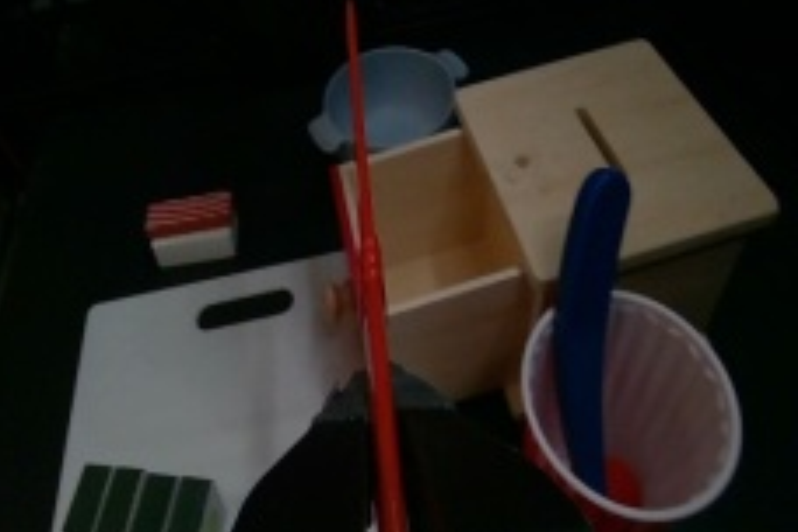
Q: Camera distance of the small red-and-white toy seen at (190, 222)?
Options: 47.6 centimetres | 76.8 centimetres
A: 47.6 centimetres
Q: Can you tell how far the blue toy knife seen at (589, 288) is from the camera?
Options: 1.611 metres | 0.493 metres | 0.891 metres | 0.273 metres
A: 0.273 metres
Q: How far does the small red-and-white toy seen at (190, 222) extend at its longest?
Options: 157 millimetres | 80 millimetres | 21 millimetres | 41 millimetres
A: 80 millimetres
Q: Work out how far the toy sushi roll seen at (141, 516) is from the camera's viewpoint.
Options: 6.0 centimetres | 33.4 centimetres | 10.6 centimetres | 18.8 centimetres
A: 33.4 centimetres
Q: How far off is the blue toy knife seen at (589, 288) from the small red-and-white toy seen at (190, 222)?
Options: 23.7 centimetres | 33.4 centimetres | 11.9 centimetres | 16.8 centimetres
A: 33.4 centimetres
